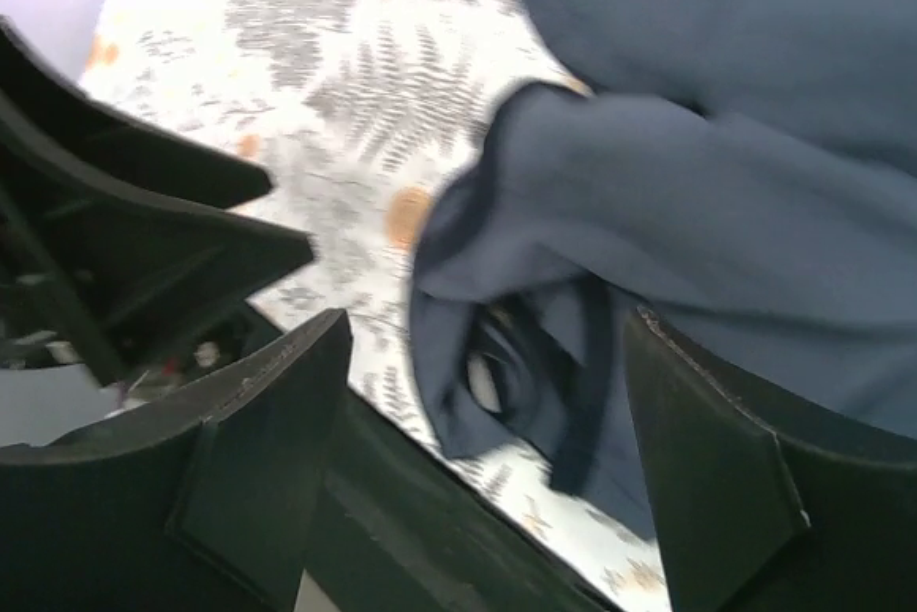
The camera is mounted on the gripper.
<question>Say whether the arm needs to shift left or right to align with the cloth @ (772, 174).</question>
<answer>right</answer>
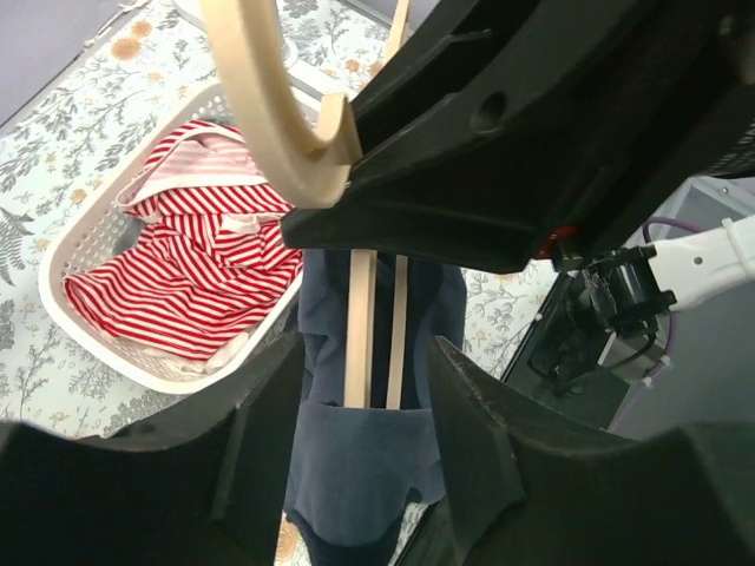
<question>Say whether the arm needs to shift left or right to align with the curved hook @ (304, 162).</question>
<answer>left</answer>
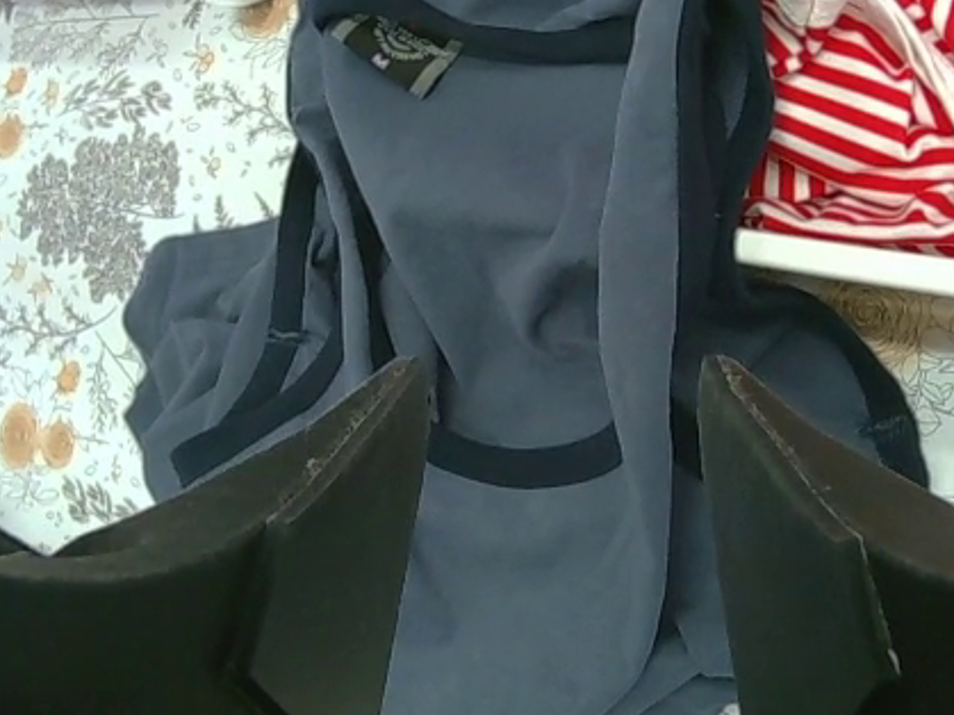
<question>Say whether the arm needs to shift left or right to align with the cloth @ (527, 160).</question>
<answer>left</answer>
